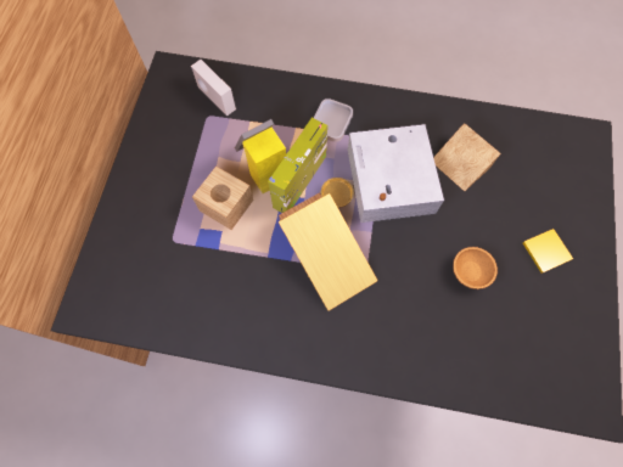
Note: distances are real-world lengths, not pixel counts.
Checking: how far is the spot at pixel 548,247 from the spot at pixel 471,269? 7 inches
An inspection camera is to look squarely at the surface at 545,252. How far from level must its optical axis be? 90 deg
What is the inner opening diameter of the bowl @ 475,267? 3 inches
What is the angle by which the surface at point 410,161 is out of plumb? 90 deg
